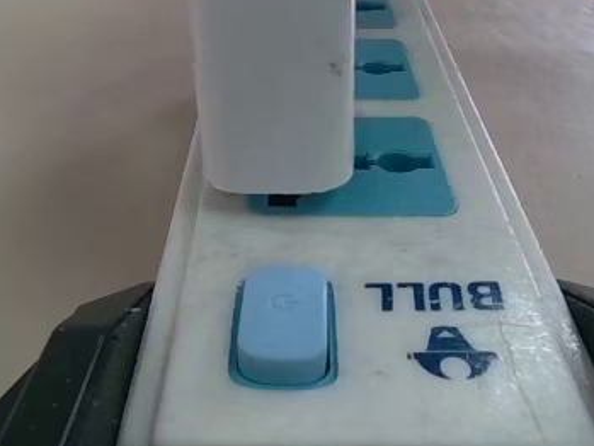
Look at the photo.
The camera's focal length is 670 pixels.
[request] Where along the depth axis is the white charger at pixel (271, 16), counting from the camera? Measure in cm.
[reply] 8.6 centimeters
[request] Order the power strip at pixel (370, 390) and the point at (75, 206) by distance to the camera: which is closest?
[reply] the power strip at pixel (370, 390)
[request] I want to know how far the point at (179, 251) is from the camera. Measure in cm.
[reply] 10.0 centimeters
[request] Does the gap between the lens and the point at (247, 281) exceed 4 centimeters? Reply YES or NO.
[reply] YES
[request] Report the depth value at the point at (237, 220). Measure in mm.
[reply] 105 millimeters
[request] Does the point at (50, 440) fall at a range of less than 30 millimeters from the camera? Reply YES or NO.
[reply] NO
